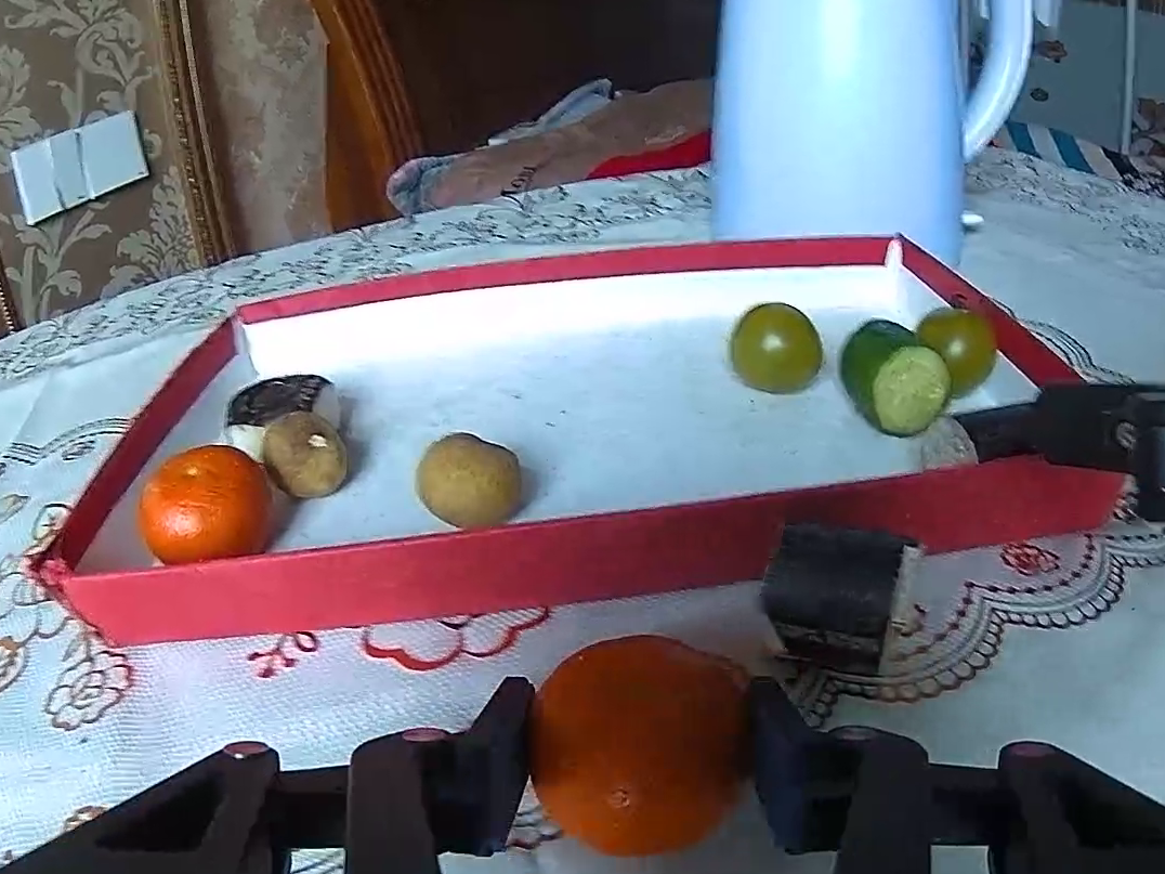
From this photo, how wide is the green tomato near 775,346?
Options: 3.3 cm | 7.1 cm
3.3 cm
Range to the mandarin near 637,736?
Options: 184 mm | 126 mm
126 mm
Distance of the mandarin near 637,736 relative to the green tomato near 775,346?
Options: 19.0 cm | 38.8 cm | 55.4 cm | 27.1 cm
19.0 cm
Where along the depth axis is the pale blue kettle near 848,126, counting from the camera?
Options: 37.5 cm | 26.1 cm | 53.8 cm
37.5 cm
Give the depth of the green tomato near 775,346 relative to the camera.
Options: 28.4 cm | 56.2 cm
28.4 cm
